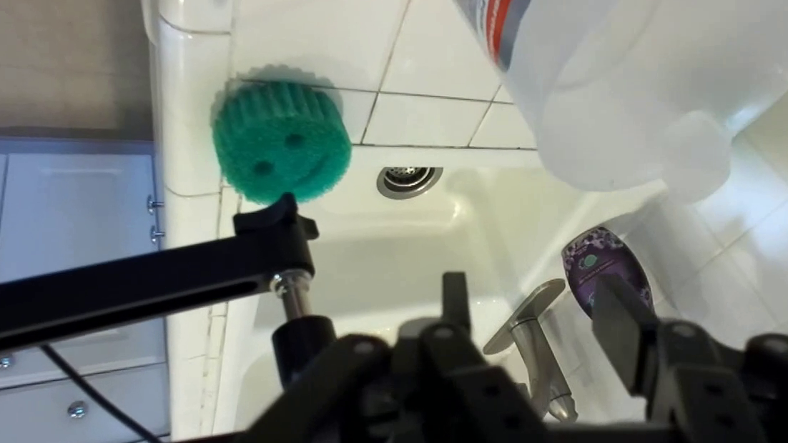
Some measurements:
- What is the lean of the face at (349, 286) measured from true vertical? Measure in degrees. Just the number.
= 1
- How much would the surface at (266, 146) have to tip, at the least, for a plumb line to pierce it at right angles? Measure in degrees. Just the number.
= 5
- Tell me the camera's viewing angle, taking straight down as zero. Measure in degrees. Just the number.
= 57
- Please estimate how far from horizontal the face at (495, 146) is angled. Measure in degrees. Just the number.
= 0
